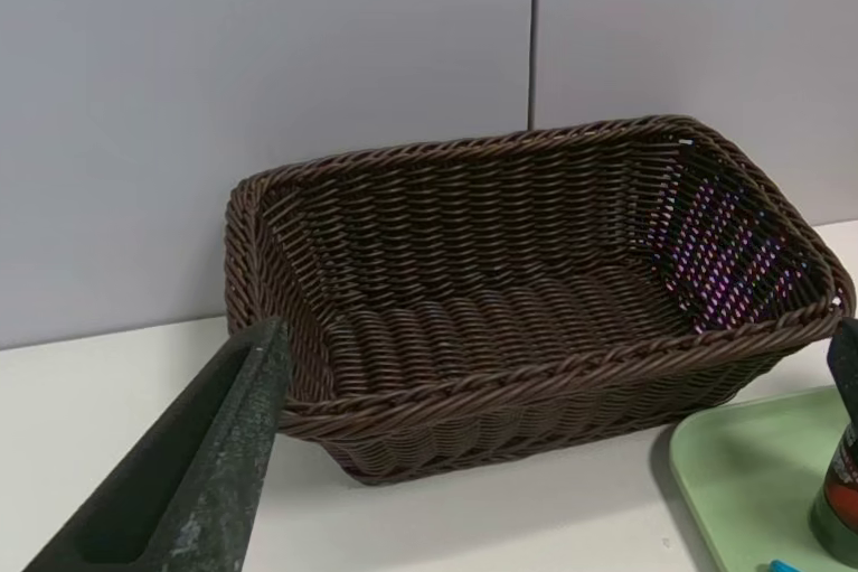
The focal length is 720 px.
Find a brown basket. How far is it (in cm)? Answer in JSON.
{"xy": [539, 287], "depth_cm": 48.6}
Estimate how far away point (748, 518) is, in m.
0.369
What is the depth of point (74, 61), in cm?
35.4
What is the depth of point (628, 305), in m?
0.473
